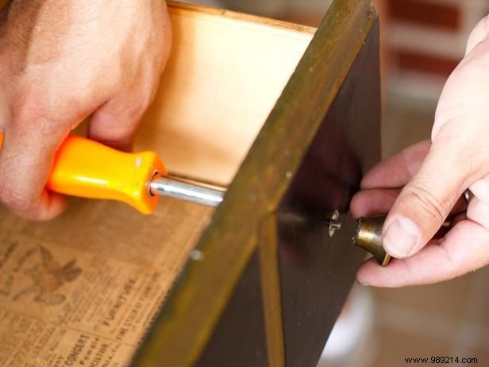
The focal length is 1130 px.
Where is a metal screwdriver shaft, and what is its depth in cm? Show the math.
Location: (186, 191)
Opposite edges: (150, 183), (222, 198)
Size in the image = √((222 - 150)² + (198 - 183)²) = 74 px
True size ≈ 4.2 cm
Distance from the camera = focal length · true size / size in the image = 1130 · 4.2 / 74 = 64.1 cm
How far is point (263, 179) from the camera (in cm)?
52.0
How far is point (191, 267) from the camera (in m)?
0.49
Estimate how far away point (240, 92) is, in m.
0.71
